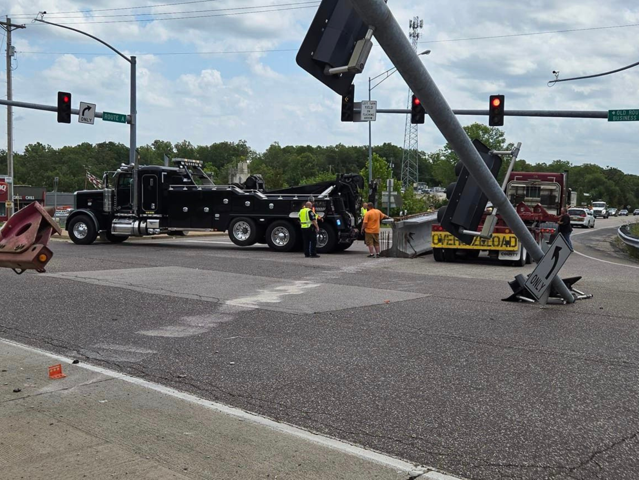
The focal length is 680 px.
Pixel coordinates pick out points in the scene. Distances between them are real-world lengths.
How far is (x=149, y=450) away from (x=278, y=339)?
3.62 metres

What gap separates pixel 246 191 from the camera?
2194 centimetres

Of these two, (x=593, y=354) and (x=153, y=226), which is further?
(x=153, y=226)

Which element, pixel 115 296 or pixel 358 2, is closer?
pixel 358 2

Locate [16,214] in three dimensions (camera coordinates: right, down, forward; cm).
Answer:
(-196, -17, 434)

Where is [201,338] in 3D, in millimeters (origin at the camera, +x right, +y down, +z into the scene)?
(-1371, 1138, 7886)

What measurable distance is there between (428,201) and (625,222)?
26.4 metres

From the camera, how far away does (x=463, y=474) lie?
4108 mm

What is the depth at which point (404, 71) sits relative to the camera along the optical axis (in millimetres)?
5098

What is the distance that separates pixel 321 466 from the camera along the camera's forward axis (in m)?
4.13

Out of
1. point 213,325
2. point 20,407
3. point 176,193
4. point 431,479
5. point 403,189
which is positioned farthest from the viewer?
point 403,189

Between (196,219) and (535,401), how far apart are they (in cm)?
1789

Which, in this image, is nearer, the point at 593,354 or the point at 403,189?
the point at 593,354

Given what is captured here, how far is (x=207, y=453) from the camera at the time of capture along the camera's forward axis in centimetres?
427

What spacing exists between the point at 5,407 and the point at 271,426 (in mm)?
2056

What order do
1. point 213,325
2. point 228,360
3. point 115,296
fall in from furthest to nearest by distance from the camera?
point 115,296
point 213,325
point 228,360

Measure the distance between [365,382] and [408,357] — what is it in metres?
1.09

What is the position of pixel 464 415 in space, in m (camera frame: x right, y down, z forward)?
(1.10, 1.33, 5.20)

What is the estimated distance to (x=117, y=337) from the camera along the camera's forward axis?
25.7 feet

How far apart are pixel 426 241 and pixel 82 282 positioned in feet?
38.6

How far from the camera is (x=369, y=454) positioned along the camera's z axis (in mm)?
4358

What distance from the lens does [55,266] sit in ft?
50.1

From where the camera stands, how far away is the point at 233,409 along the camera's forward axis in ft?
17.2
